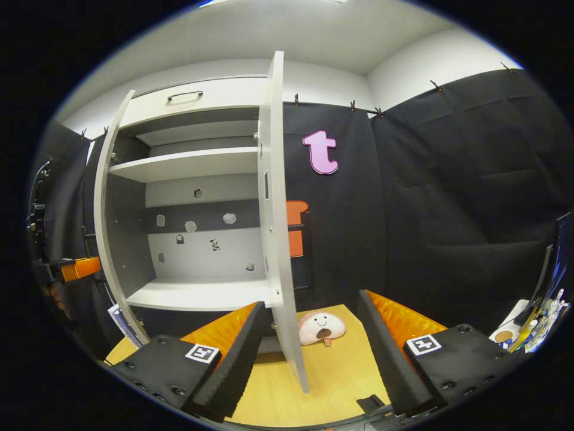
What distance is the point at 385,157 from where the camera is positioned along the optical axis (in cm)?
39.4

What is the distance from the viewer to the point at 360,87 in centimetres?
56.3

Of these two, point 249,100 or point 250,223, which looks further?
point 250,223

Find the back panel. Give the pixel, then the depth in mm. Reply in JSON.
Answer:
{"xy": [204, 239], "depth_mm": 258}

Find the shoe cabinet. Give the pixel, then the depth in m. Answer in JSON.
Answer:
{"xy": [192, 197], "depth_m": 0.256}

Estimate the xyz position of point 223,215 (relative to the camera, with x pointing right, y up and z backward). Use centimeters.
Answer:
(-9.1, 0.0, -26.4)

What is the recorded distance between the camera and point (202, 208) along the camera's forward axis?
0.849 ft

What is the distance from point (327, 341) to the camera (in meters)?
0.235

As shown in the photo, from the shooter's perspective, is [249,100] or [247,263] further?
[247,263]

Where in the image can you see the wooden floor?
[336,371]

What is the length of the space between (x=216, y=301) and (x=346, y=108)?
1.702 ft

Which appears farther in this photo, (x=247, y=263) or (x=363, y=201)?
(x=363, y=201)

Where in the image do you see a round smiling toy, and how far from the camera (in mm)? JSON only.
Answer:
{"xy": [322, 327], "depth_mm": 241}

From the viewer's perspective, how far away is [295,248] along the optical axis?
0.370 meters

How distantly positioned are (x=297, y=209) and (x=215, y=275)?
0.205 m

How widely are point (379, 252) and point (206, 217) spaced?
0.367 meters

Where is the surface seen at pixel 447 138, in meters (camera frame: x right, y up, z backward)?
(0.303, 0.175, -0.243)

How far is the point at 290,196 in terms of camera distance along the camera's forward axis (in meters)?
0.370

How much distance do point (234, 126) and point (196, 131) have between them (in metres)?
0.056

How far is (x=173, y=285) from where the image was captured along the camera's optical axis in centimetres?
21.8

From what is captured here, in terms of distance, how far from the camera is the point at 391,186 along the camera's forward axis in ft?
1.270
